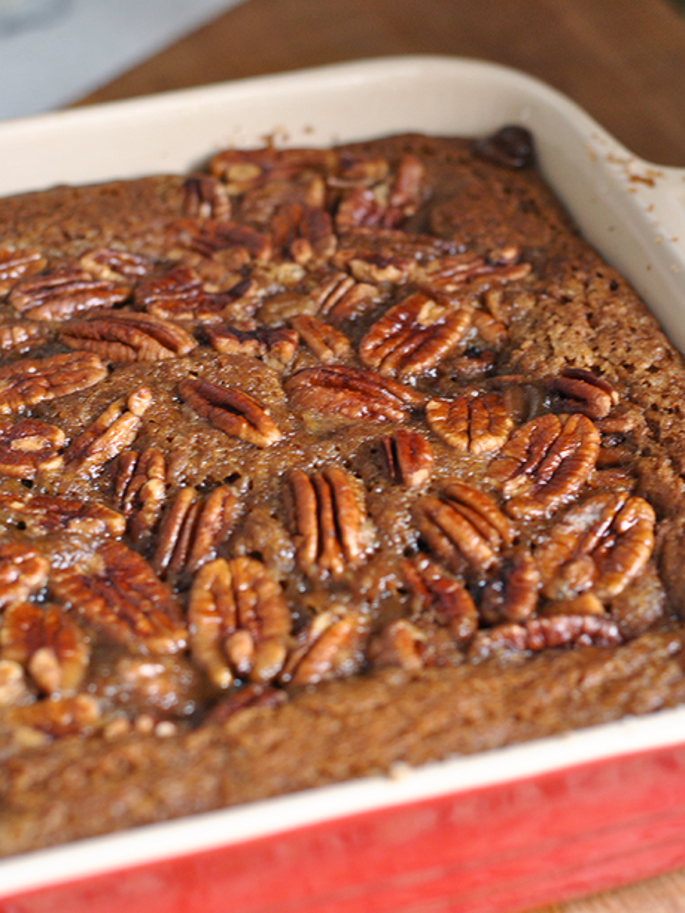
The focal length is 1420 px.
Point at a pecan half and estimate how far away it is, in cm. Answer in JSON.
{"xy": [545, 635], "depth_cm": 29.9}
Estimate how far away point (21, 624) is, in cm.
29.9
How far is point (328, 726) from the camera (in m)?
0.28
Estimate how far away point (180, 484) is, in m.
0.33
